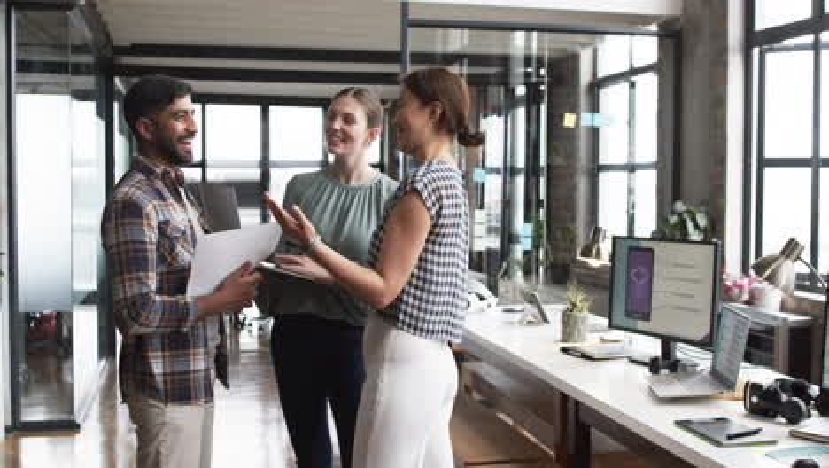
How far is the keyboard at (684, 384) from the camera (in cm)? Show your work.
Edge pixels: (649, 389), (725, 386)
Actual span ~ 22.2 cm
Apparent span = sqrt((725 - 649)**2 + (389 - 386)**2) = 76 px
Focal length ~ 890 px
Depth = focal length * actual span / apparent span = 890 * 22.2 / 76 = 260.0 cm
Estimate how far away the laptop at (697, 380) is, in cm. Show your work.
Edge pixels: (660, 399), (746, 313)
Actual span ~ 35.3 cm
Apparent span = sqrt((746 - 660)**2 + (399 - 313)**2) = 122 px
Depth = focal length * actual span / apparent span = 890 * 35.3 / 122 = 257.5 cm
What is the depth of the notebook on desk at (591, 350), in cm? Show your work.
Edge pixels: (561, 351), (630, 350)
Actual span ~ 25.7 cm
Apparent span = sqrt((630 - 561)**2 + (351 - 350)**2) = 69 px
Depth = focal length * actual span / apparent span = 890 * 25.7 / 69 = 331.5 cm
